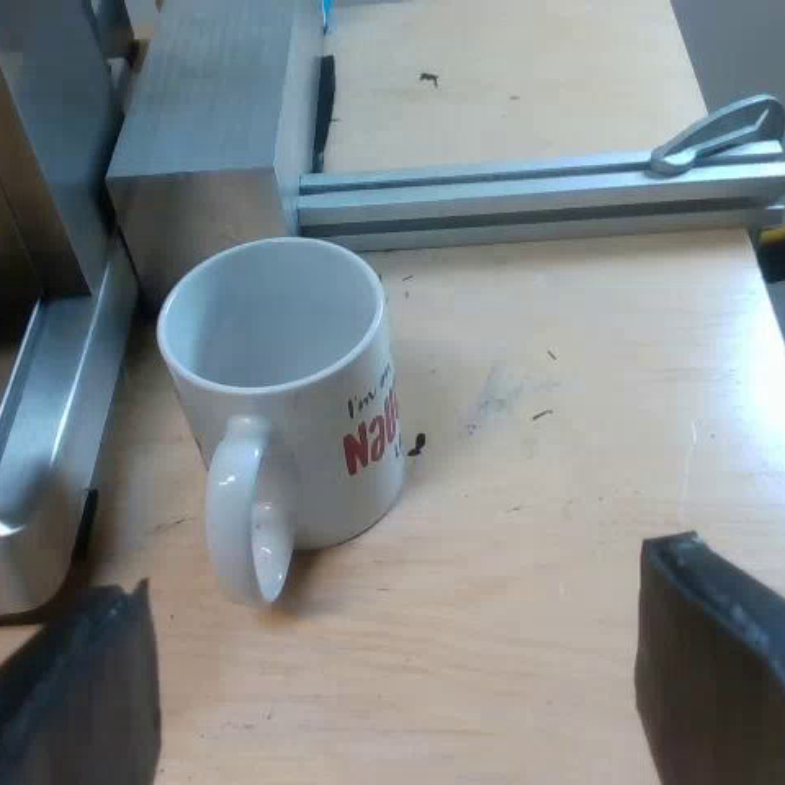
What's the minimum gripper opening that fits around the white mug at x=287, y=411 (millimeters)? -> 73 millimeters.
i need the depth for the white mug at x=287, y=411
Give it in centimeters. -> 33.3 centimeters.
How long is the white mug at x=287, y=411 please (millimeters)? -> 121 millimeters.
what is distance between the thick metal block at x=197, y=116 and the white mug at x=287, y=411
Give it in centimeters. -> 20.2 centimeters.
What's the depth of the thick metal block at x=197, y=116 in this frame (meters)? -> 0.471 meters.
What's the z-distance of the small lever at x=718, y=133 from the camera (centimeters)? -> 48.5 centimeters.
